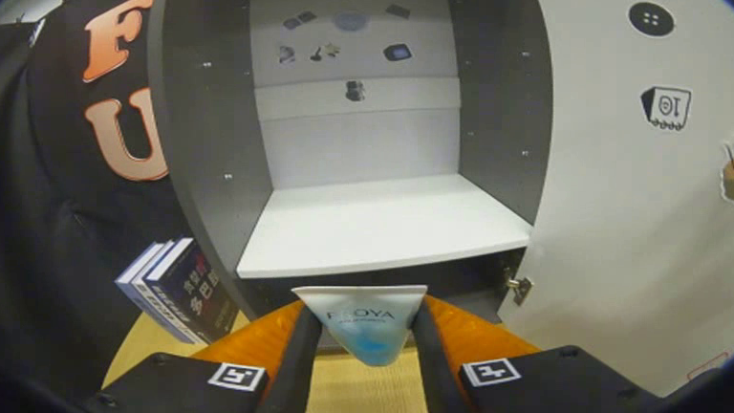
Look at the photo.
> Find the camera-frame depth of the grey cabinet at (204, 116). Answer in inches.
Seen from the camera, the grey cabinet at (204, 116) lies at a depth of 11.6in.
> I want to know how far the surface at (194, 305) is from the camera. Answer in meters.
The z-distance from the camera to the surface at (194, 305) is 0.482m.
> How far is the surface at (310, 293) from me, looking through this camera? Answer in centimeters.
From where the picture was taken, the surface at (310, 293) is about 14.1cm away.
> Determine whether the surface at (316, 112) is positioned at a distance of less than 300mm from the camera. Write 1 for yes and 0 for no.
0
